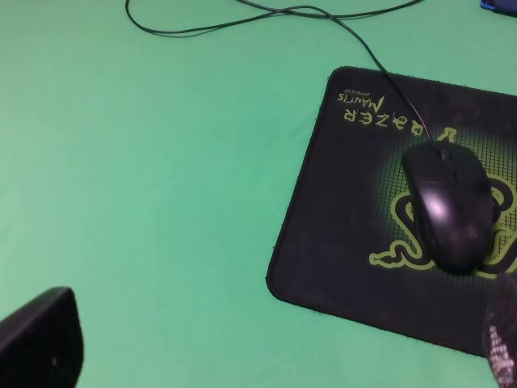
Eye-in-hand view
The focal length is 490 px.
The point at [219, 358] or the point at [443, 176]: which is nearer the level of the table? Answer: Of the point at [219, 358] and the point at [443, 176], the point at [219, 358] is lower.
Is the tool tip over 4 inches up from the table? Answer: Yes
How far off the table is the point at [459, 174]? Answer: Measured up from the table, the point at [459, 174] is at 1.4 inches.
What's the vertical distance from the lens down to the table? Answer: The camera is 13.8 inches above the table.
